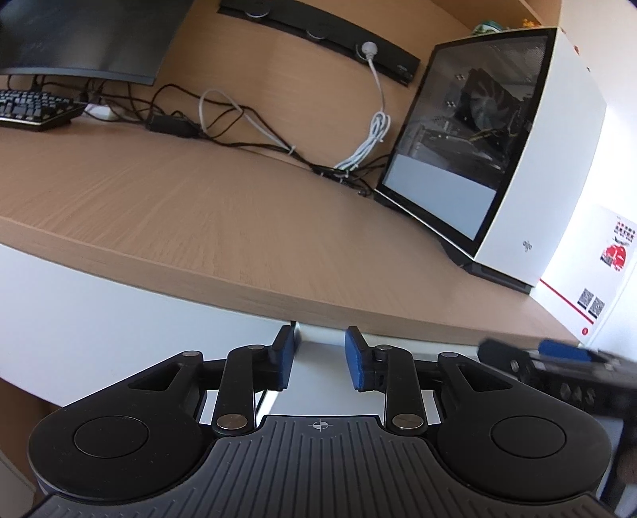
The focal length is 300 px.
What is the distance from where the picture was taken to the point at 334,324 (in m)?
0.16

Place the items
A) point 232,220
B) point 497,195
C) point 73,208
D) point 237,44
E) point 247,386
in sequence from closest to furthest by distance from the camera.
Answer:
point 247,386 < point 73,208 < point 232,220 < point 497,195 < point 237,44

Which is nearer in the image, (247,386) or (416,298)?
(247,386)

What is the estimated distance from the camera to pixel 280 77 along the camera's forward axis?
0.54 metres

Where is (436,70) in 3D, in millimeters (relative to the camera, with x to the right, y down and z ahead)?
(261, -427, 511)

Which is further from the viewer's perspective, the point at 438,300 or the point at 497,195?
the point at 497,195

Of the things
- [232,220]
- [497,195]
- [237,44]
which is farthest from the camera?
[237,44]

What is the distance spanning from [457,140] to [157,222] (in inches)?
18.63

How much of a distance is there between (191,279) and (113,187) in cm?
11.9

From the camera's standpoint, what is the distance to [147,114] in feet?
1.60

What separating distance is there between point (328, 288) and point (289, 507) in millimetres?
140

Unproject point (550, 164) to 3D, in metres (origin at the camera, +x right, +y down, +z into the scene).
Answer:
(0.343, -0.149, 0.319)

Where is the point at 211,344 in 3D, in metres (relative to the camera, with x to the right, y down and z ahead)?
(-0.057, 0.042, 0.151)

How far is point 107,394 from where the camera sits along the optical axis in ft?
0.19

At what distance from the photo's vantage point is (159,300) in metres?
0.14

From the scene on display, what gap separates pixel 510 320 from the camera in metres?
0.26

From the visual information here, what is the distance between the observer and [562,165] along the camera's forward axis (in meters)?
0.32

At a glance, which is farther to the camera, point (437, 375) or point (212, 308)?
point (212, 308)

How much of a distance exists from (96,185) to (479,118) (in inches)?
20.14

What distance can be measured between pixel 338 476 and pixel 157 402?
1.88 inches

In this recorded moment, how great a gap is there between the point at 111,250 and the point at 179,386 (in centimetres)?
9.2

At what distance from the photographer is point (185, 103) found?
50.9 cm

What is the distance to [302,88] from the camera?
1.840 feet
